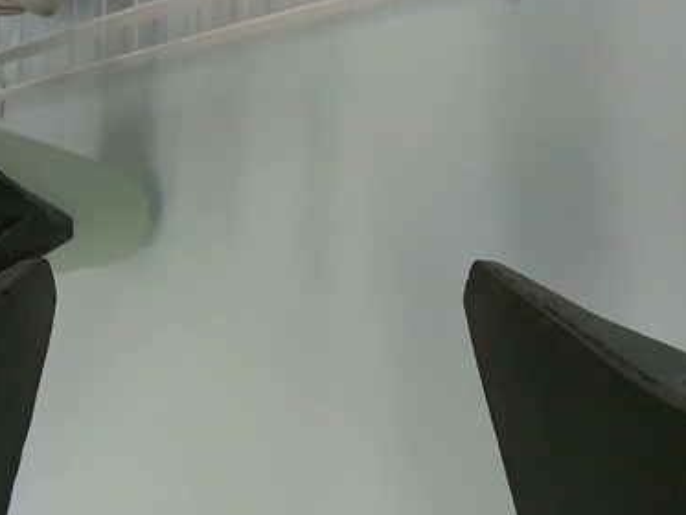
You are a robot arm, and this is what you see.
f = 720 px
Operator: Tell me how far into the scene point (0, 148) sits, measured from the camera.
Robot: about 13.2 in
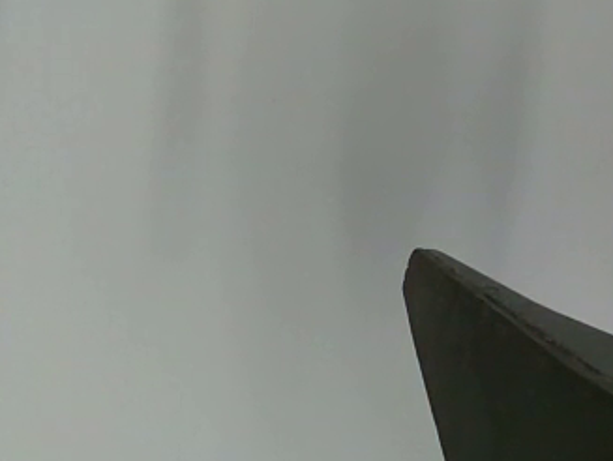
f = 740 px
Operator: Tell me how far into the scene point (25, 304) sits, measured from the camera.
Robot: about 14.5 in
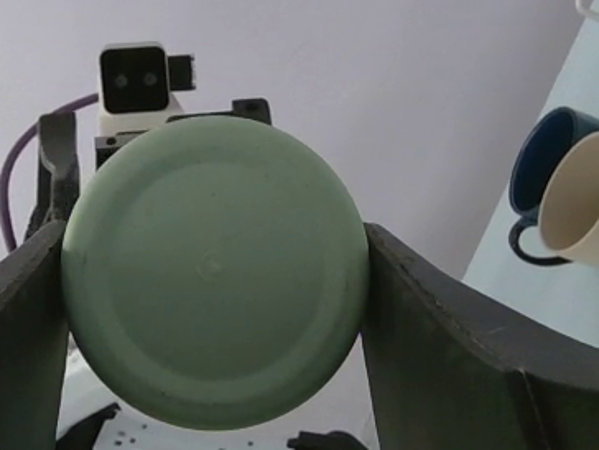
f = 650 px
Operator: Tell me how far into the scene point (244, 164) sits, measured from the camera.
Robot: about 4.8 in
